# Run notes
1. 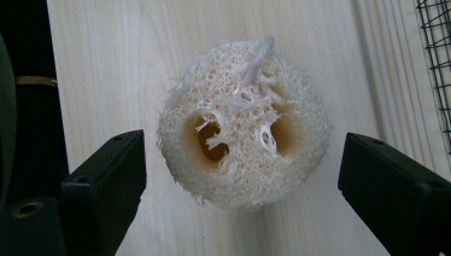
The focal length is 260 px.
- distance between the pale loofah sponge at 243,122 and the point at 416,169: 2 inches
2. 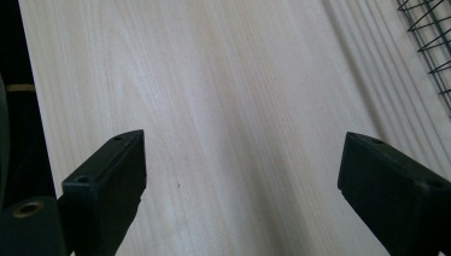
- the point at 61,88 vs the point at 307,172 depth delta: 1 inch
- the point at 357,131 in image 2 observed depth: 6 inches
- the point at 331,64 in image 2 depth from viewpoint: 6 inches
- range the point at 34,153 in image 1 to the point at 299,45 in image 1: 11 inches
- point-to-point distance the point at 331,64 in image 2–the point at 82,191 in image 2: 6 inches
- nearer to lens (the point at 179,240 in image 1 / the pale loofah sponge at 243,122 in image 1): the pale loofah sponge at 243,122 in image 1
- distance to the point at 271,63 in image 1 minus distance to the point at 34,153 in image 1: -7 inches
